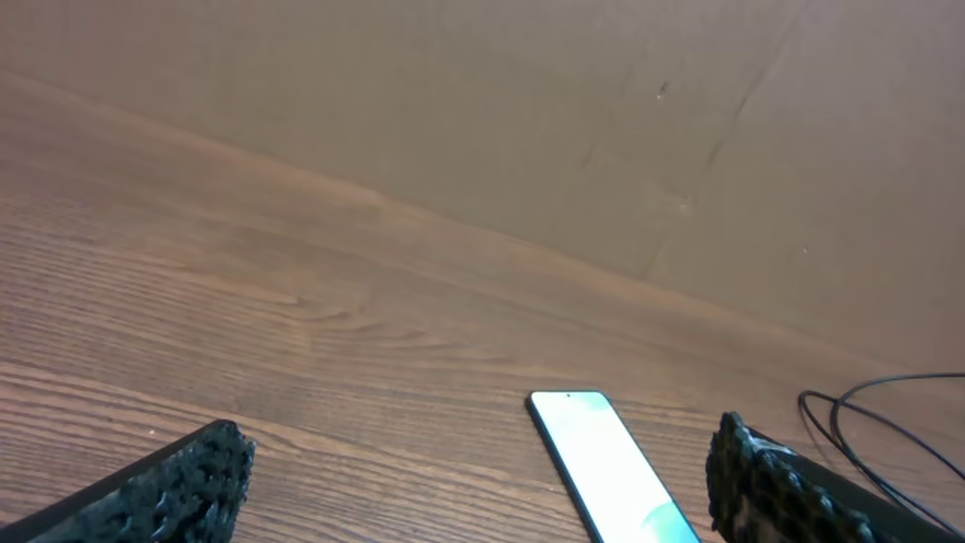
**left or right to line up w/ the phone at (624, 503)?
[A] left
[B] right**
[B] right

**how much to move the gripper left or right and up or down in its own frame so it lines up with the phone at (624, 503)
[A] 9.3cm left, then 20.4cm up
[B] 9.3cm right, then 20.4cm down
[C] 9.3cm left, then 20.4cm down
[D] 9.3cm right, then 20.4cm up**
[B] 9.3cm right, then 20.4cm down

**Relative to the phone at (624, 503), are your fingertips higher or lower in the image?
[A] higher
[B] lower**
[A] higher

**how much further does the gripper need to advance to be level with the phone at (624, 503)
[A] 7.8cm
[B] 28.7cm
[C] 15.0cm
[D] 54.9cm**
[C] 15.0cm

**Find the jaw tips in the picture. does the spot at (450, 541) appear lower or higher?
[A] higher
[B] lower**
[B] lower

